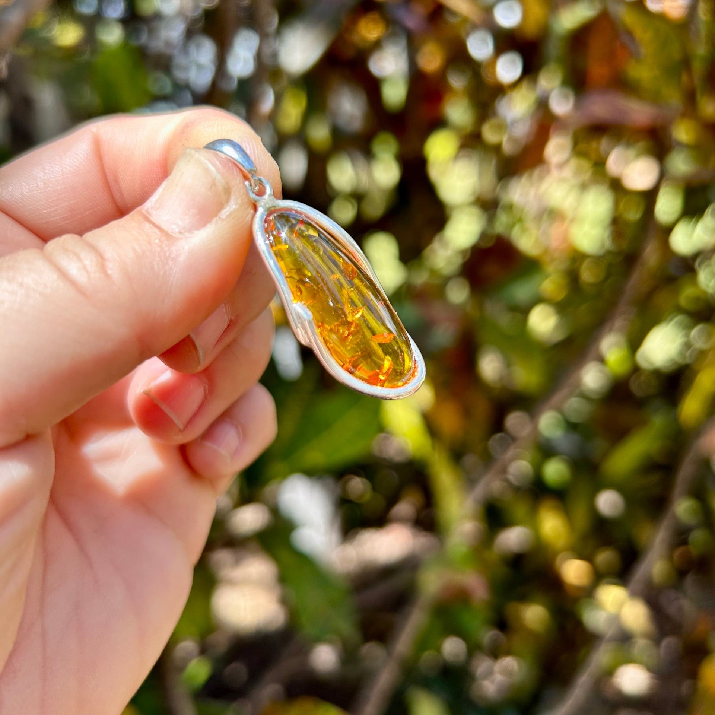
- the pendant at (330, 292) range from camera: 5.8 in
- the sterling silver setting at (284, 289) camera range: 5.5 in
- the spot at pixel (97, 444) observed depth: 6.9 in
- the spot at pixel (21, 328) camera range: 5.2 in
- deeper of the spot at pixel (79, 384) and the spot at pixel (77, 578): The spot at pixel (77, 578)
